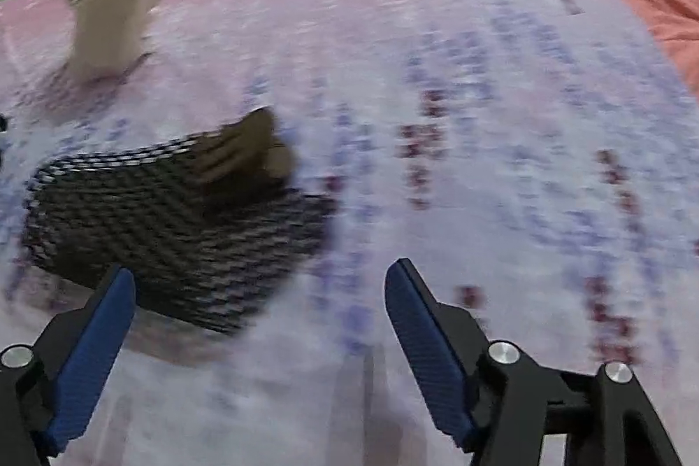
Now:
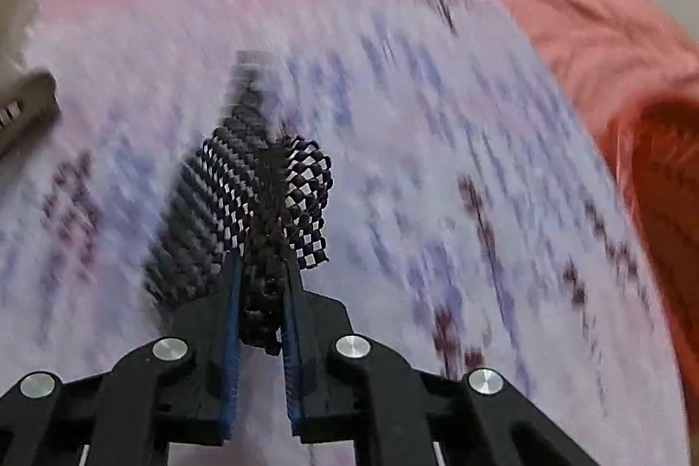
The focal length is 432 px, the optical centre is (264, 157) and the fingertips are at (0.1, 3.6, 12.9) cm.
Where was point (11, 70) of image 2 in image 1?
[135, 47]
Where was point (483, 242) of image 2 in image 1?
[624, 212]
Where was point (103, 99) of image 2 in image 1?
[238, 73]
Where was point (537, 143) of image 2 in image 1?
[664, 120]
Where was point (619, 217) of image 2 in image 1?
out of view
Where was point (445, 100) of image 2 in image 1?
[577, 77]
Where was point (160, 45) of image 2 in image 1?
[290, 22]
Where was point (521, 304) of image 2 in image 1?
[663, 272]
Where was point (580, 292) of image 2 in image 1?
out of view
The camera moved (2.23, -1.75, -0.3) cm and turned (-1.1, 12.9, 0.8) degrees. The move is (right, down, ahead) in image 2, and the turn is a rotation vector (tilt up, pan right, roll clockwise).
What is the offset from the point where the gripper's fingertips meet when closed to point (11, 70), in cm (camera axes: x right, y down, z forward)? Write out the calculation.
In image 1: (135, 47)
Lens distortion: too large to triangulate
Depth by eye ≈ 21.8 cm
Right of the camera ≈ -14.8 cm
Down from the camera ≈ -5.1 cm
From the fingertips = (right, down, depth) - fingertips = (-14.8, -5.1, 21.8) - (0.1, 3.6, 12.9) = (-14.9, -8.7, 8.9) cm
Is that point where the fingertips would close? no
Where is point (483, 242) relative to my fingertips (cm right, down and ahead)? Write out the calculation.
In image 1: (624, 212)
Lens distortion: large, but it mostly cancels out here
Corrected for the turn = (624, 212) rotated by (1.1, -12.9, -0.8) degrees = (483, 193)
Shift in y = 193 - 242 = -49 px
Pixels from centre = 193 - 157 = 36 px
Depth = (focal length × move down - pixels from centre × move ahead) / shift = (432 × (-1.75) - 36 × (-0.3)) / (-49) = (-756 - (-10.8)) / (-49) = -745.2 / (-49) = 15.2 cm
Right of the camera ≈ 8.6 cm
Down from the camera ≈ 3.3 cm
From the fingertips = (right, down, depth) - fingertips = (8.6, 3.3, 15.2) - (0.1, 3.6, 12.9) = (8.5, -0.3, 2.3) cm
Is that point where the fingertips would close? no
